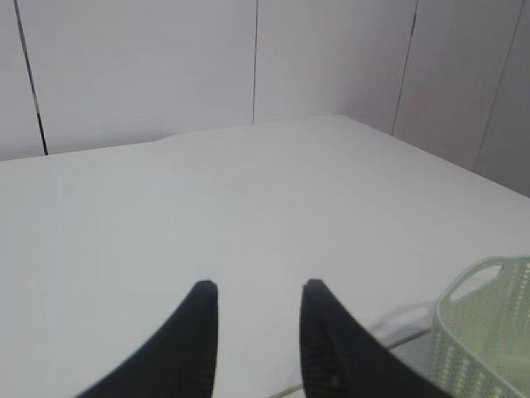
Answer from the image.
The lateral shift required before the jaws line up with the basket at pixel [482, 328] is 183 mm to the right.
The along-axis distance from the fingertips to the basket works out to 190 mm.
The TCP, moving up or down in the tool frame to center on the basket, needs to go 154 mm down.
